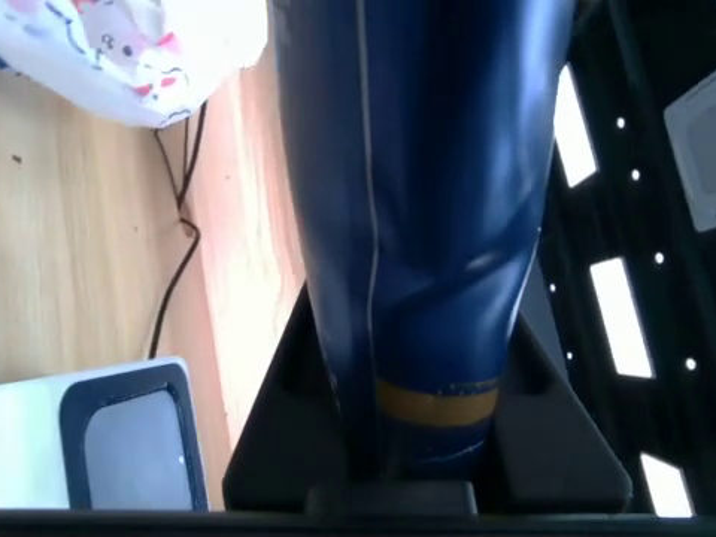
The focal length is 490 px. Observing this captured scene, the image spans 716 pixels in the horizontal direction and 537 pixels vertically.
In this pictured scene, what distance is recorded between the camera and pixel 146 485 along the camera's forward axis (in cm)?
18.2

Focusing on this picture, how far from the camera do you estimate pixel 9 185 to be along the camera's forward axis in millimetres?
236

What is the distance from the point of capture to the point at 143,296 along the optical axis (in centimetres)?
36.6

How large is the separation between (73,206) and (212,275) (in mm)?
237

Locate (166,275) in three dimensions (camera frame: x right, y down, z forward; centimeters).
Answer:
(-16.7, 0.6, 41.9)

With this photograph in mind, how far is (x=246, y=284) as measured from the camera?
52.1 centimetres

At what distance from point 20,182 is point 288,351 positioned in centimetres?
23.3

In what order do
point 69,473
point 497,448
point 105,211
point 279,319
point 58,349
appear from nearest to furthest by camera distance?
point 497,448 → point 69,473 → point 58,349 → point 105,211 → point 279,319

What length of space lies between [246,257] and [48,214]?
26.7 centimetres

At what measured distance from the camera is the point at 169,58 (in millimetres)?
332

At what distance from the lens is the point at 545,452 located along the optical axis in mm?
70

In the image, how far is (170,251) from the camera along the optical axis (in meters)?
0.442

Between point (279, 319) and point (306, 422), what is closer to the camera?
point (306, 422)

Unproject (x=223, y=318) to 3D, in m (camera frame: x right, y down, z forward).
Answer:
(-0.145, 0.054, 0.516)

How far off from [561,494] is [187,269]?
18.00 inches

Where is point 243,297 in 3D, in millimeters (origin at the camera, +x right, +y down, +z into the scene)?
(-123, 32, 519)

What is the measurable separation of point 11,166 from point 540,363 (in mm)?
268

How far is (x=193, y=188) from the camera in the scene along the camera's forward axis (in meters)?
0.536

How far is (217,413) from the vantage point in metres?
0.474

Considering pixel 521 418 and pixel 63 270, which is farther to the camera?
pixel 63 270

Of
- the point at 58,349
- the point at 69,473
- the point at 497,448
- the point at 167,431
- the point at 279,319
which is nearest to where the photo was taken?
the point at 497,448

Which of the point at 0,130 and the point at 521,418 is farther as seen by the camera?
the point at 0,130
